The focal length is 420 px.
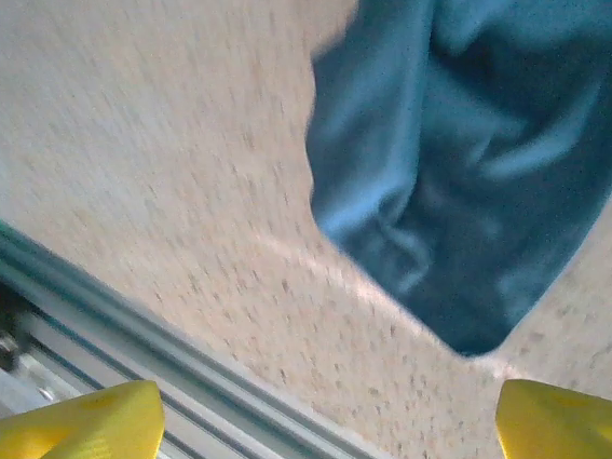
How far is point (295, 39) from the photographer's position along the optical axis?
0.655 feet

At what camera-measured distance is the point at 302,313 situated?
22.7 cm

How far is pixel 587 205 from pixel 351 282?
0.351ft

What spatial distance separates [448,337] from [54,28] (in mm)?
287

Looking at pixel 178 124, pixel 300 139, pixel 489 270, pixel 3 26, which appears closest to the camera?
pixel 489 270

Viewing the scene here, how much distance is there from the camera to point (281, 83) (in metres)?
0.21

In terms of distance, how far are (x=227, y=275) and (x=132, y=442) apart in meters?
0.16

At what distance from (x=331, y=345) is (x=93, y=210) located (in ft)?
0.59

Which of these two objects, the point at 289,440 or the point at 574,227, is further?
the point at 289,440

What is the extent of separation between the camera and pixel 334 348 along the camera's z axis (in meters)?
0.22

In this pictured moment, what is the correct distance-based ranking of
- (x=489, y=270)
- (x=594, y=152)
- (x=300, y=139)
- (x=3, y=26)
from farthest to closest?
1. (x=3, y=26)
2. (x=300, y=139)
3. (x=489, y=270)
4. (x=594, y=152)

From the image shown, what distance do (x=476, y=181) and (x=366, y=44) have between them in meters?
0.07

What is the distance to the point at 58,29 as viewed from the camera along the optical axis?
0.862 ft

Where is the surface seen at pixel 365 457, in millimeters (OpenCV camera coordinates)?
(33, 126, 226)

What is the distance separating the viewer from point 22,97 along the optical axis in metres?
0.29

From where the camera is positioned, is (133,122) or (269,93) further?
(133,122)

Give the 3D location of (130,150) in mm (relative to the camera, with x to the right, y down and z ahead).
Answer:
(-105, -47, 257)

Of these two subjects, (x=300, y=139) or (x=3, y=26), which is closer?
(x=300, y=139)

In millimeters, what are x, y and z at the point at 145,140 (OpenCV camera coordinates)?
(-93, -51, 251)

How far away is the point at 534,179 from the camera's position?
165mm

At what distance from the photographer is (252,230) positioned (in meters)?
0.23

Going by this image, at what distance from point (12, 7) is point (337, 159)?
245mm

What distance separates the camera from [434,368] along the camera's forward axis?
20.0 centimetres
